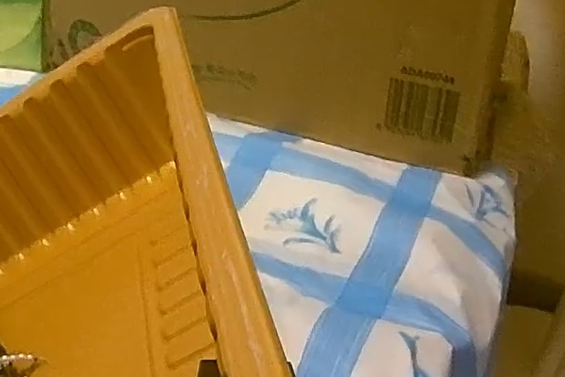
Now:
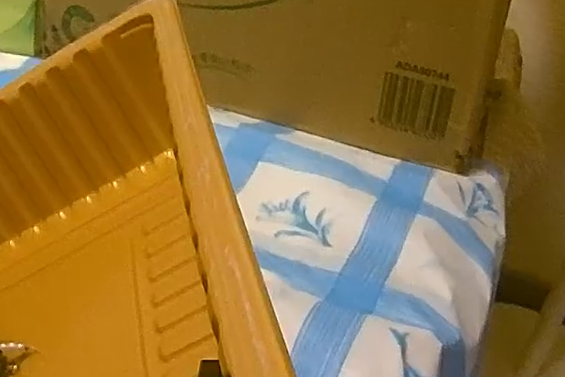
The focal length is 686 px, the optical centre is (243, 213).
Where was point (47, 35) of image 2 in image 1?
[54, 50]
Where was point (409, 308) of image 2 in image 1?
[418, 312]
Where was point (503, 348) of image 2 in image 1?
[517, 350]
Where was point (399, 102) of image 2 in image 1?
[406, 108]
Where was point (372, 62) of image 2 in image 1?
[377, 68]
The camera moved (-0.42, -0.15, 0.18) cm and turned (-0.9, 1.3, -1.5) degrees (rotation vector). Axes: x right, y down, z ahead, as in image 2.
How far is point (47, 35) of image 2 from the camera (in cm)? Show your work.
In image 1: (54, 50)
Lens distortion: too large to triangulate
Estimated depth ≈ 60.6 cm
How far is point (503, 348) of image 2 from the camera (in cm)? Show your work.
In image 1: (517, 350)
Lens distortion: too large to triangulate
Estimated depth ≈ 98.0 cm
